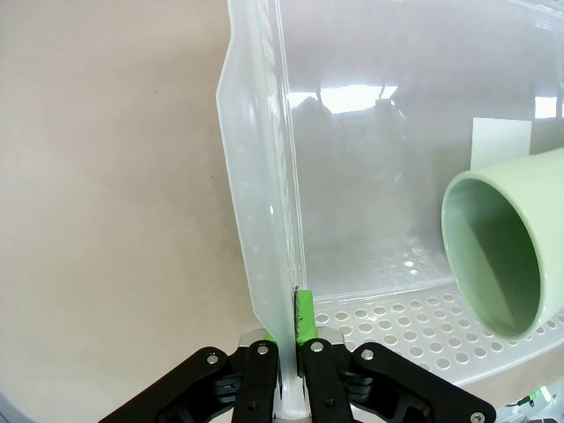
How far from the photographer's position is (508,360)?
13.6cm

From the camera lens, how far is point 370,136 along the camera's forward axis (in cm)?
15.6

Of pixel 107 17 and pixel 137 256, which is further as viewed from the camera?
pixel 137 256

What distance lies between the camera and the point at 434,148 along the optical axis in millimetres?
159

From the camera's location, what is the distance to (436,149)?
159 millimetres

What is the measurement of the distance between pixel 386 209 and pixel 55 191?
200 millimetres

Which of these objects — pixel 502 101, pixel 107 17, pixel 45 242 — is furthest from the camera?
pixel 45 242

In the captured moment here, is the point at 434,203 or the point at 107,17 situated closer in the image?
the point at 107,17

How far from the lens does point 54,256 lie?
18.1 cm

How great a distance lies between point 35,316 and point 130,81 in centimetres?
21.2

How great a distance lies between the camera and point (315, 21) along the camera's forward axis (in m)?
0.132

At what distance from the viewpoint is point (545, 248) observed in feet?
0.325

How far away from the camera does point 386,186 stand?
0.549ft

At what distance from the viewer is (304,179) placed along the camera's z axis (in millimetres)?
165

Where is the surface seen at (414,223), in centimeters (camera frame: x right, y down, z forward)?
(7.8, 0.4, 17.7)

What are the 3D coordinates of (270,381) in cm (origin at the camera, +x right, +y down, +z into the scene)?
(-0.3, 4.7, 8.3)

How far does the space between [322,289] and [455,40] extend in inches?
6.46

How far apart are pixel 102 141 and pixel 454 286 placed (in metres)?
0.233

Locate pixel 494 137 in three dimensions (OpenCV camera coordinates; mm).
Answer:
(126, -47, 156)

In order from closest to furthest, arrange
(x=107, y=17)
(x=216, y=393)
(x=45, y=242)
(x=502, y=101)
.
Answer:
(x=216, y=393) < (x=107, y=17) < (x=502, y=101) < (x=45, y=242)

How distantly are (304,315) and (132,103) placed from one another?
132 millimetres

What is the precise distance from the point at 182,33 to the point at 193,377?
5.81 inches
